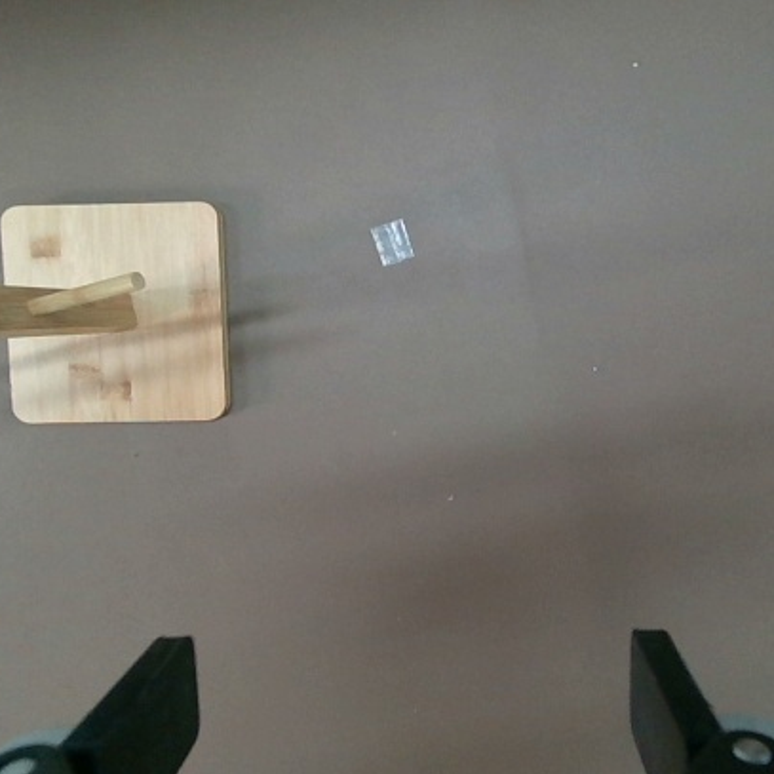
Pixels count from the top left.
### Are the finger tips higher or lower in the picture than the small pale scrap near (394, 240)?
lower

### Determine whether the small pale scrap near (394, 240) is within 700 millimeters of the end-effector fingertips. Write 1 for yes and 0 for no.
1

